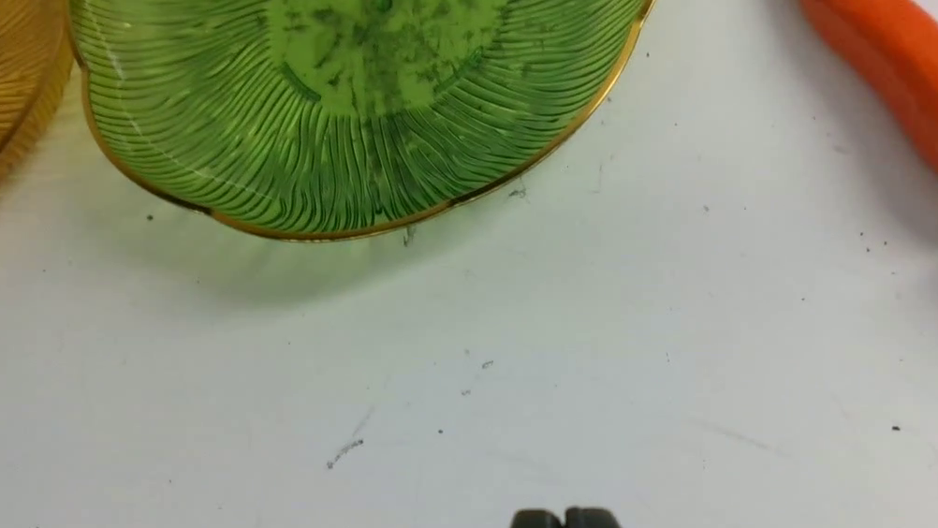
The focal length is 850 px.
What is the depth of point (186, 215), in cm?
36.2
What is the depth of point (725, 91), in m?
0.33
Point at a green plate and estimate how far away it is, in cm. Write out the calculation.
Position in the image: (317, 118)
Edges: (89, 119), (583, 119)
Size in pixels = 583 - 89 = 494 px
True size ~ 19.7 cm
Distance from the camera = focal length * true size / size in pixels = 850 * 19.7 / 494 = 33.9 cm
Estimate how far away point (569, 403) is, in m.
0.31
